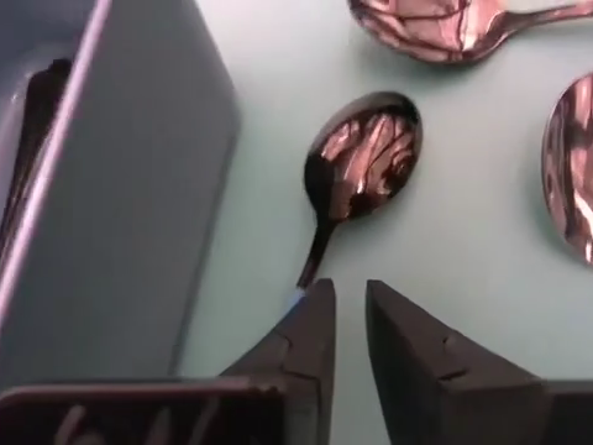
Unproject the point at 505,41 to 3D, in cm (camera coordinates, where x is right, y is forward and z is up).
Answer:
(7.3, 13.5, 6.3)

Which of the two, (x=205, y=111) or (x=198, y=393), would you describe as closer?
(x=198, y=393)

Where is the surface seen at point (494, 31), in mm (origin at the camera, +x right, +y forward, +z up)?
(67, 131, 64)

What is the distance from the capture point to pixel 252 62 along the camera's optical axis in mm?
163

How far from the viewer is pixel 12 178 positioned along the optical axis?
0.170 m

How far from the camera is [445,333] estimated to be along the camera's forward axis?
7.2 centimetres

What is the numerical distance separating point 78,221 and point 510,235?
11.6 centimetres

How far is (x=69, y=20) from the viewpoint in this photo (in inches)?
6.41

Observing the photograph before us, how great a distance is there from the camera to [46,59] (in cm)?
17.9

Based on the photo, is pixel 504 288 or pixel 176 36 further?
pixel 504 288

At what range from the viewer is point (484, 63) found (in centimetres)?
13.6

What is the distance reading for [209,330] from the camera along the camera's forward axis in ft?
0.457

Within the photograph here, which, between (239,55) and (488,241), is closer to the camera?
(488,241)

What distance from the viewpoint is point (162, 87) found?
0.087 m

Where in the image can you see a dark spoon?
[356, 161]

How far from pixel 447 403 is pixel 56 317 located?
0.207 feet

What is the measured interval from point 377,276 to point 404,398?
5.8 centimetres

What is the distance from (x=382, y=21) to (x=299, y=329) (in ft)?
0.349
